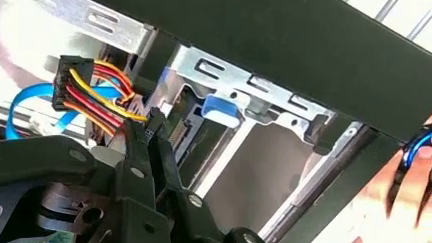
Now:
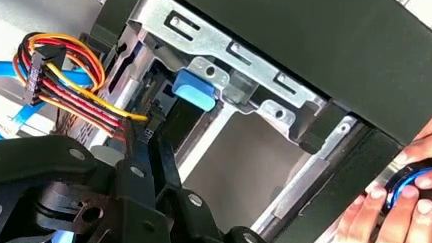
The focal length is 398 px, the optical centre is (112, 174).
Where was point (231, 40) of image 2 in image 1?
[251, 75]
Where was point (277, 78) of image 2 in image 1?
[291, 99]
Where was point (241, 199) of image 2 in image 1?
[264, 183]
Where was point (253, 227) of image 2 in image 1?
[274, 216]
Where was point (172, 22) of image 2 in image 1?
[201, 67]
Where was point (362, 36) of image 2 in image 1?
[364, 62]
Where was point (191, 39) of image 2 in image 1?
[217, 78]
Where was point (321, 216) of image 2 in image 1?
[333, 204]
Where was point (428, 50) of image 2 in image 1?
[423, 66]
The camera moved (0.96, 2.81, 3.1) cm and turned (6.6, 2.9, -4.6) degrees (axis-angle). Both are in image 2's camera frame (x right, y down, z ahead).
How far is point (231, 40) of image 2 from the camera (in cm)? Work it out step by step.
In image 1: (251, 75)
Lens distortion: small
Without the rotation = (251, 75) rotated by (-6.6, -2.9, 4.6) degrees = (232, 134)
Shift in y = 134 - 40 = 94 px
Pixels from centre = 134 - 174 = -40 px
Depth = (focal length * move down - pixels from centre * move ahead) / shift = (398 * 2.81 - (-40) * 3.1) / 94 = (1118.38 - (-124)) / 94 = 1242.38 / 94 = 13.2 cm
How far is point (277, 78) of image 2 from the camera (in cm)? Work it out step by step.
In image 1: (291, 99)
Lens distortion: small
Without the rotation = (291, 99) rotated by (-6.6, -2.9, 4.6) degrees = (269, 160)
Shift in y = 160 - 78 = 82 px
Pixels from centre = 160 - 174 = -14 px
Depth = (focal length * move down - pixels from centre * move ahead) / shift = (398 * 2.81 - (-14) * 3.1) / 82 = (1118.38 - (-43.4)) / 82 = 1161.78 / 82 = 14.2 cm
